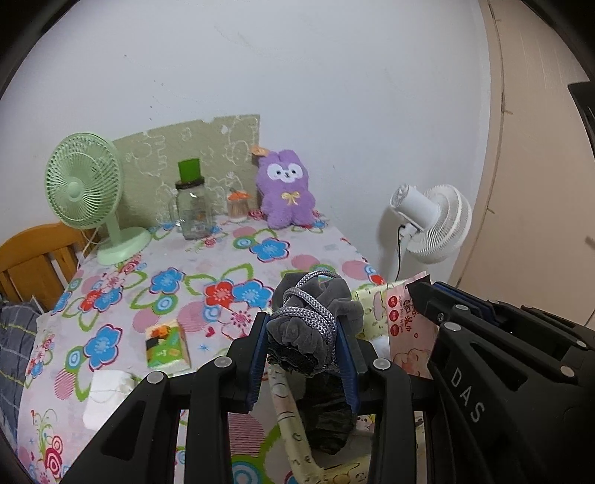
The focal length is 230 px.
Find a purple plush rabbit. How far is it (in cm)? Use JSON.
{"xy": [282, 177], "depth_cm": 53.8}
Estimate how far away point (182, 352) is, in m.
0.235
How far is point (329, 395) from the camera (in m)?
0.183
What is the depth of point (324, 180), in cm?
68.2
